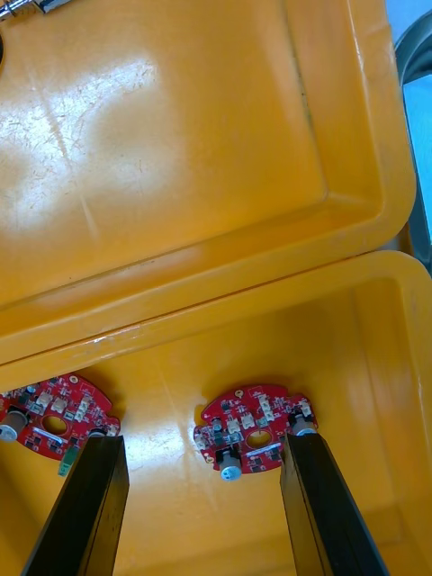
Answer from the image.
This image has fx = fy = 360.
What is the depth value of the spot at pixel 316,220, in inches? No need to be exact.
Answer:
8 in
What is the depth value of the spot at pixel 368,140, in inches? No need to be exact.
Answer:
6 in
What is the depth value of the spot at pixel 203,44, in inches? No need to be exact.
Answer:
8 in
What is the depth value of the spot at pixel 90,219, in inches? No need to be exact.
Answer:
9 in
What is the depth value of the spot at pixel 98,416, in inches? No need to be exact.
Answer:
10 in
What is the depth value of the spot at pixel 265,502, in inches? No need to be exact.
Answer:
12 in
